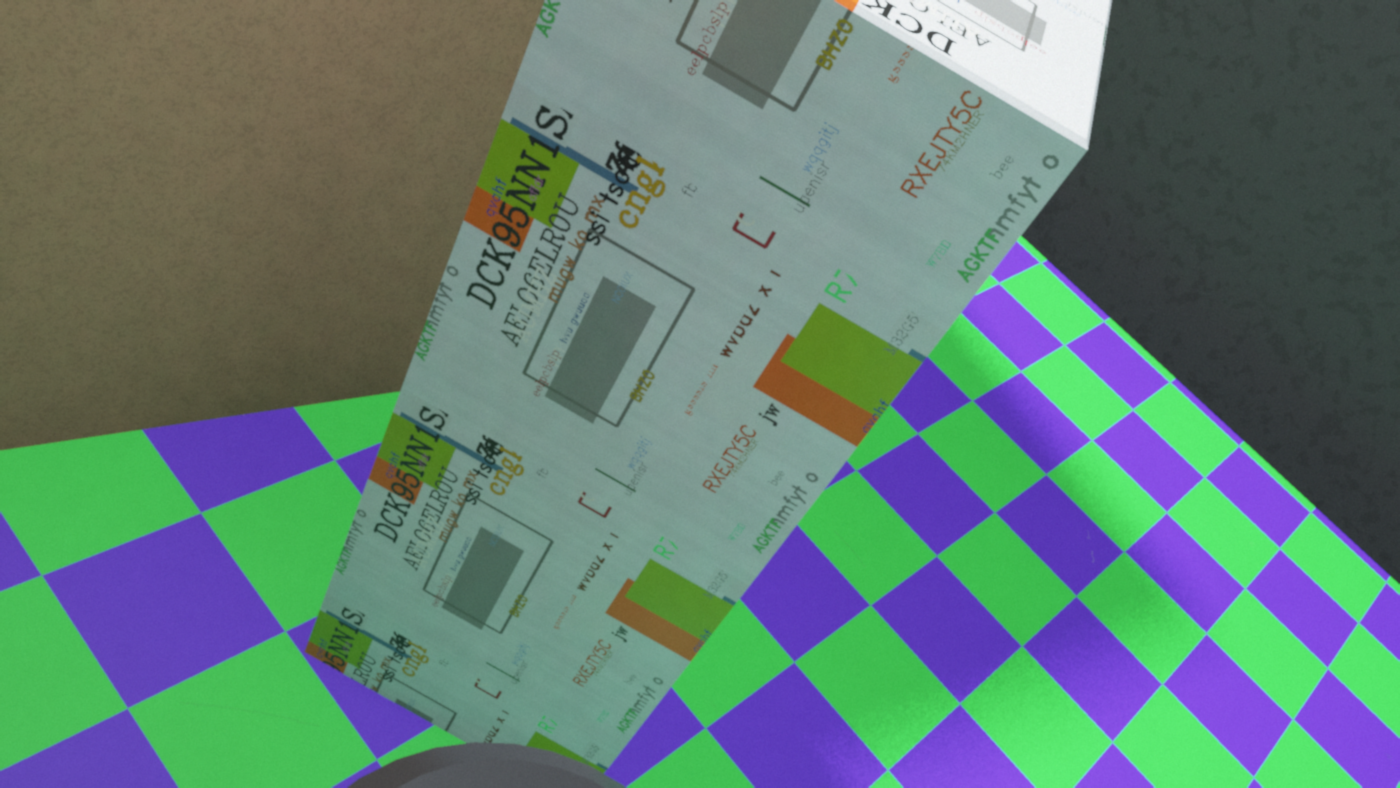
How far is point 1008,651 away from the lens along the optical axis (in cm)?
37.4

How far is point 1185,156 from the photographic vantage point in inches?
21.71

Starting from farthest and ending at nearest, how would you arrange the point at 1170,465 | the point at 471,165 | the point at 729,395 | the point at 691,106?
the point at 1170,465 > the point at 471,165 > the point at 729,395 > the point at 691,106

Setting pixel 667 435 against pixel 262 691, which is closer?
pixel 667 435

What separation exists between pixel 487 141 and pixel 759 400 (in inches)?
4.75

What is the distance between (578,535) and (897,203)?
93mm

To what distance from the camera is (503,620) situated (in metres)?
0.252

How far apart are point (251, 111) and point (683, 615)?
0.130m

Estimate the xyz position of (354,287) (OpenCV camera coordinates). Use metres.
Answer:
(-0.084, -0.026, 0.302)

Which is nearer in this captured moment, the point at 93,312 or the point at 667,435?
the point at 667,435

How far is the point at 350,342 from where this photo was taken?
31.7 cm

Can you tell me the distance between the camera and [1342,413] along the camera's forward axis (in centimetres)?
54.0

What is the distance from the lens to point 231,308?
28.6 centimetres

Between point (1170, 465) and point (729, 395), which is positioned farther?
point (1170, 465)

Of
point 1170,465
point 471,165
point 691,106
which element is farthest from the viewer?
point 1170,465

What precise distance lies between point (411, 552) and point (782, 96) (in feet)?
0.421

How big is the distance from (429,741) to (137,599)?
7.1 centimetres

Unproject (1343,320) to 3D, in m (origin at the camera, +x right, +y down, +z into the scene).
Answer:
(0.273, -0.031, 0.528)

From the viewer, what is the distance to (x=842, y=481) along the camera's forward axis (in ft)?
1.293

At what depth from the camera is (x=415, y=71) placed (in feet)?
0.850

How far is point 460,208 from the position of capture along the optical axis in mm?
299

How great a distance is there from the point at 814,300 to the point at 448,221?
0.468 feet

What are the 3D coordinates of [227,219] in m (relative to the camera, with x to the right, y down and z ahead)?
(-0.100, -0.037, 0.265)
